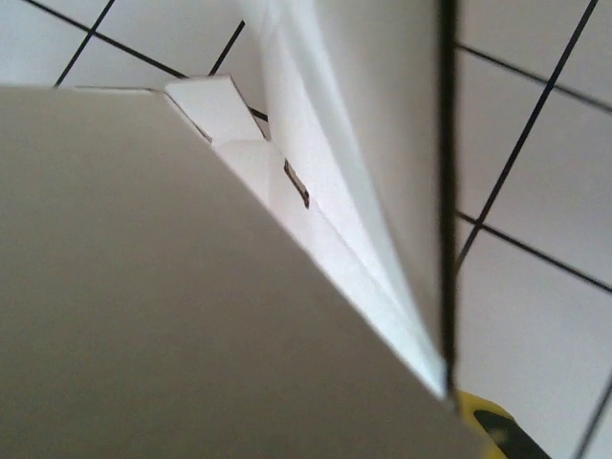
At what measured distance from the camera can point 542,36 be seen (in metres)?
0.24

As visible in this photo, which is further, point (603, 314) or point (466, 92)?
point (466, 92)

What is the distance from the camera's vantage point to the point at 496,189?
0.23m

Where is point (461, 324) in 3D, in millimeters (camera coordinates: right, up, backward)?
(90, -52, -216)

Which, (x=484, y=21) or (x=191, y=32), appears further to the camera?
(x=191, y=32)

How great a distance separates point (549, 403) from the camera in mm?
205

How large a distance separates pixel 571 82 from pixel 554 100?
16 mm

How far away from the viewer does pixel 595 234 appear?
21.6 centimetres

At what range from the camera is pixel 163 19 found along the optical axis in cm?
26.8

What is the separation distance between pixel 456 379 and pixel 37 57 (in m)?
0.36

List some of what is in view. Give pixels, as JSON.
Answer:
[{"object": "grey cardboard panel", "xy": [191, 287]}]

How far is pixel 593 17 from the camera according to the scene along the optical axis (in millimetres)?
235

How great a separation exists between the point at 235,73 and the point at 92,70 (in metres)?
0.11

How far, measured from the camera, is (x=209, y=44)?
0.857ft

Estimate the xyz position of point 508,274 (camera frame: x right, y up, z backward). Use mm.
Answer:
(117, -24, -218)

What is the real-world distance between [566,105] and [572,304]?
12.0cm

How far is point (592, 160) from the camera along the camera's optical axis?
0.729 ft

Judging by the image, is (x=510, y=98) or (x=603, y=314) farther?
(x=510, y=98)
